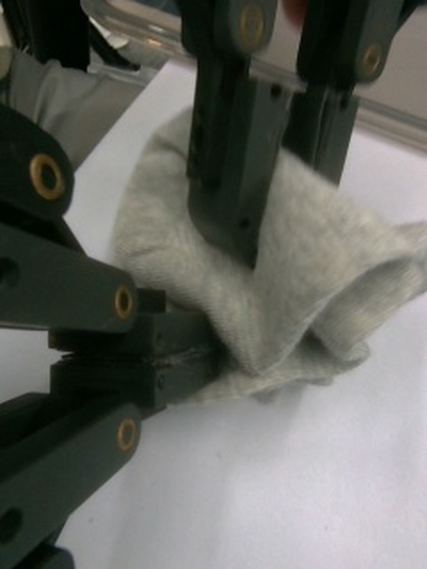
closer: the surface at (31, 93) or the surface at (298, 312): the surface at (298, 312)
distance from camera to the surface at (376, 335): 12.5 centimetres
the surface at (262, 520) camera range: 9.1 centimetres
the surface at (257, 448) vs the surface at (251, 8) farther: the surface at (257, 448)
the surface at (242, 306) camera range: 9.1 centimetres
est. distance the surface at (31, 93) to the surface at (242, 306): 27.3 centimetres
